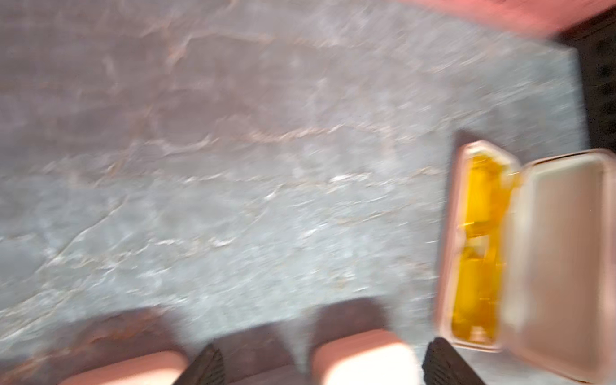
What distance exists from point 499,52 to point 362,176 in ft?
0.75

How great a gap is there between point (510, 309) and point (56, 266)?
13.16 inches

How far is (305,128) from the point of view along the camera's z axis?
0.24 m

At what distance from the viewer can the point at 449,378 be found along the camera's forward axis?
0.08 meters

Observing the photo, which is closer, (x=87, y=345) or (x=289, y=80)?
(x=87, y=345)

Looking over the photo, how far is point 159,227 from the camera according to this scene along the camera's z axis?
0.20 meters

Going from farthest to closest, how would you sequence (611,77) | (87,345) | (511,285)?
1. (611,77)
2. (511,285)
3. (87,345)

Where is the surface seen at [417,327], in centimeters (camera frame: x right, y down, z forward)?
(9.1, 10.4, 24.7)

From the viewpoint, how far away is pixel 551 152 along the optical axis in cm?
32.8

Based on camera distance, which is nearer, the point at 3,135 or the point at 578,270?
the point at 3,135

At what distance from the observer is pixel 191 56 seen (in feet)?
0.71

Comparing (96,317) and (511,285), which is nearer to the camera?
(96,317)

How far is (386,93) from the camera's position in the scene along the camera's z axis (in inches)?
10.49

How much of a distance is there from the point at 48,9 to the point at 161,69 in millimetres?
69

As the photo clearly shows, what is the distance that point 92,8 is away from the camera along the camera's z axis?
20.1cm

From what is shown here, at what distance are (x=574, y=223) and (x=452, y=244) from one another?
9.7cm

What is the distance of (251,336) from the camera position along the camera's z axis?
20.6 centimetres

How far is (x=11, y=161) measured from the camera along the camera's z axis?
7.03 inches

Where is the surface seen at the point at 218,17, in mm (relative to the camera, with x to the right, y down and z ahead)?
(-66, -123, 227)

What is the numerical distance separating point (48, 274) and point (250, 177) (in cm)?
12.2

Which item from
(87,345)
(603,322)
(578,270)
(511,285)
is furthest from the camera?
(511,285)

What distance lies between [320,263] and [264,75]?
0.14 metres

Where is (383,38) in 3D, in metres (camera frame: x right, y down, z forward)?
(0.071, -0.134, 0.273)
